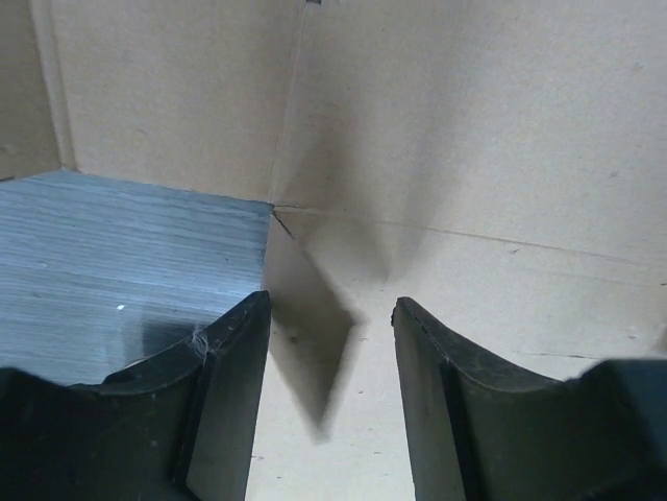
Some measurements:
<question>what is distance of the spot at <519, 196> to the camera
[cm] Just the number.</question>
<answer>14.3</answer>
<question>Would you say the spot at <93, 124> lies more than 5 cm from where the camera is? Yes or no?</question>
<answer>yes</answer>
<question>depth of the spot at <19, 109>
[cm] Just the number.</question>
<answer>10.9</answer>
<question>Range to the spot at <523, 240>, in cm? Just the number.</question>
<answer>15.5</answer>
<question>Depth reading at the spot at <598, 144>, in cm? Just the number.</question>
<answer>13.3</answer>
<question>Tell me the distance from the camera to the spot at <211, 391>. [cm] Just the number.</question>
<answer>8.0</answer>
